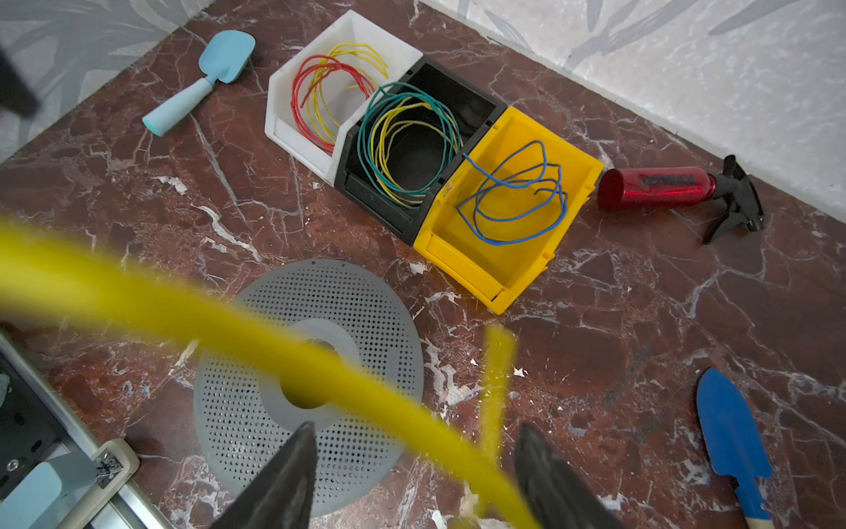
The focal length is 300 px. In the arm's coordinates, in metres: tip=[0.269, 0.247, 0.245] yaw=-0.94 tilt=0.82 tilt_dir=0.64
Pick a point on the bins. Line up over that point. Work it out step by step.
Bins: at (461, 263)
Where the gripper would land: (412, 400)
Error right in the image ≈ 0.054 m
Error up in the image ≈ 0.129 m
Image right, in the arm's axes = (cos(yaw), sin(yaw)) = (cos(-0.94), sin(-0.94)) = (0.590, -0.808)
Image up, in the arm's axes = (-sin(yaw), cos(yaw)) = (0.808, 0.590)
Move = error right × image right + error up × image up = 0.054 × (0.590, -0.808) + 0.129 × (0.808, 0.590) = (0.136, 0.032) m
Goal = tip + move = (0.269, 0.247) + (0.136, 0.032) = (0.405, 0.279) m
Length of the move = √(0.136² + 0.032²) = 0.140 m
Already lined up (within 0.02 m)? 0.140 ≥ 0.02, so no
